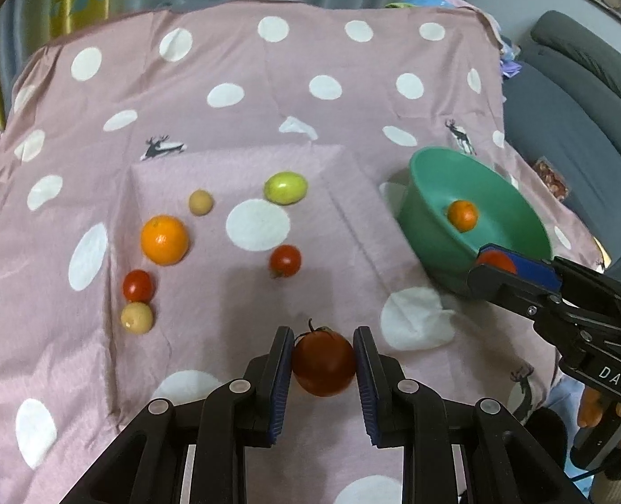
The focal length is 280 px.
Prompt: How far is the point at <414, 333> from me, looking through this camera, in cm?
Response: 21.7 centimeters.

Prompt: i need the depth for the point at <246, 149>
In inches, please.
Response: 12.2 inches.

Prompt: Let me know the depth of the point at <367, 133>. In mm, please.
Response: 438 millimeters.

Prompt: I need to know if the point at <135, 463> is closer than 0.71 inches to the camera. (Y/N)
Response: N.

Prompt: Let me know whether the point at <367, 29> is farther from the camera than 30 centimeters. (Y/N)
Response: Y.

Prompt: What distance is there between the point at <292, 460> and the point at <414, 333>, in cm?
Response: 14.4 centimeters.

